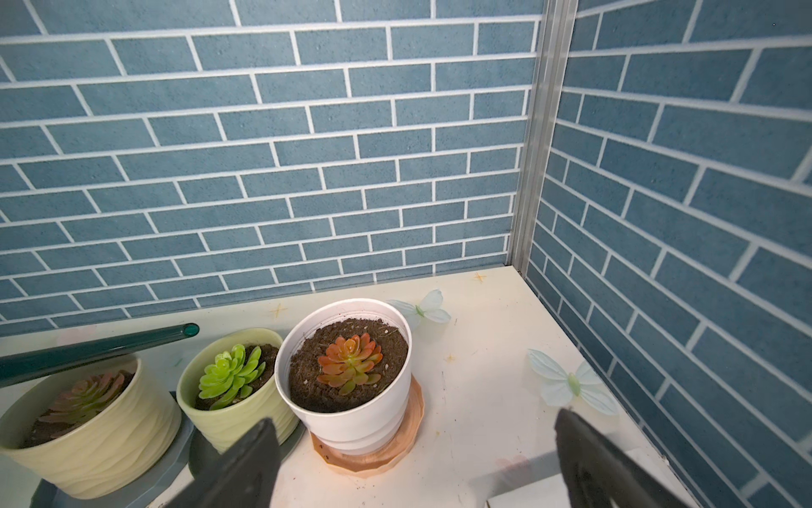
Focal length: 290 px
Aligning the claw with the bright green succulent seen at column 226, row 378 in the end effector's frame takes 0.188 m left and 0.138 m down.
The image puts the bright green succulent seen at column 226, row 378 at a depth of 0.288 m.
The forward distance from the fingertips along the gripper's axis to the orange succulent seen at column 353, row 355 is 0.151 m.
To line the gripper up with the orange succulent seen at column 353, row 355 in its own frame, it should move 0.057 m left and 0.113 m down.
